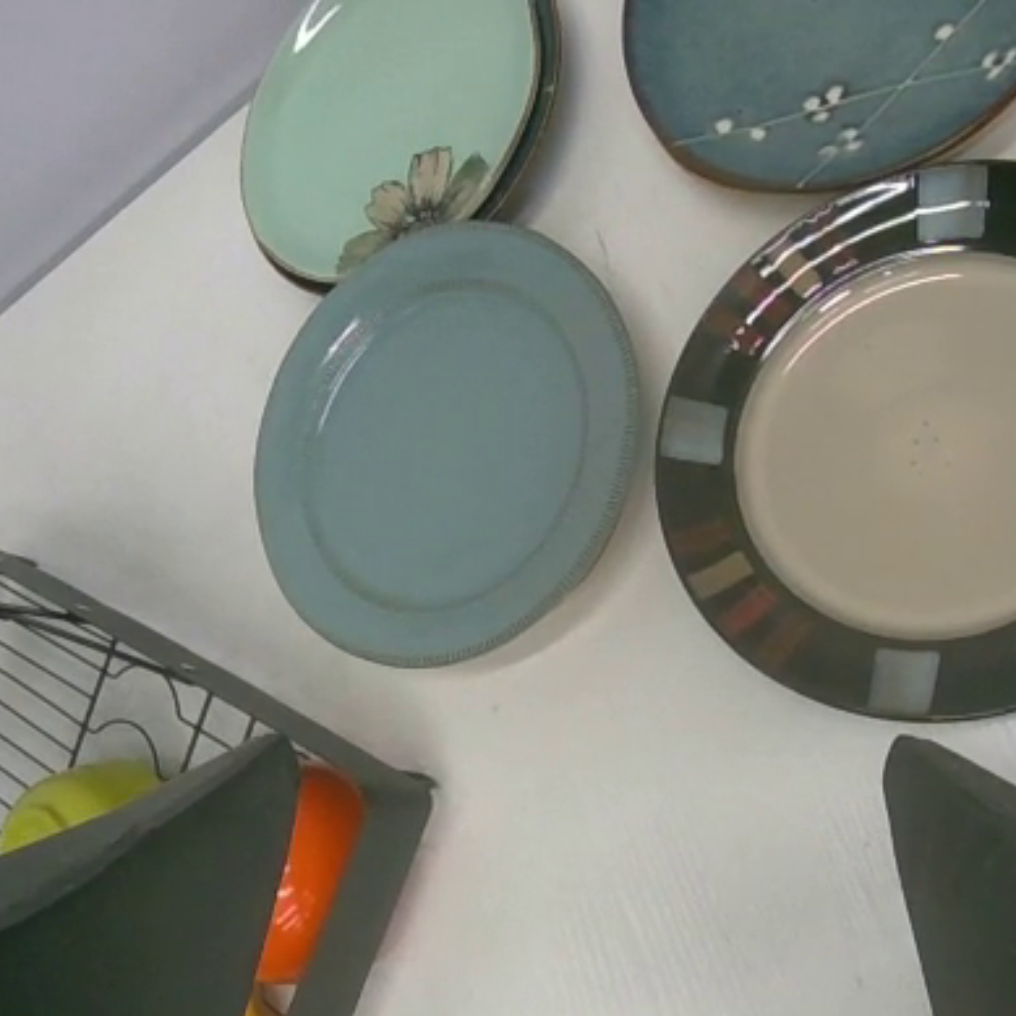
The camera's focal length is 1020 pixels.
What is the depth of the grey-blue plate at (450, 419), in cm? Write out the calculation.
True size ~ 21.9 cm
Edge pixels: (399, 664), (493, 224)
Size in the image = sqrt((493 - 399)**2 + (664 - 224)**2) = 450 px
Distance = focal length * true size / size in the image = 1020 * 21.9 / 450 = 49.6 cm
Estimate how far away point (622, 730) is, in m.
0.471
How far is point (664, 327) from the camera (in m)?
0.488
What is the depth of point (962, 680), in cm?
37.7
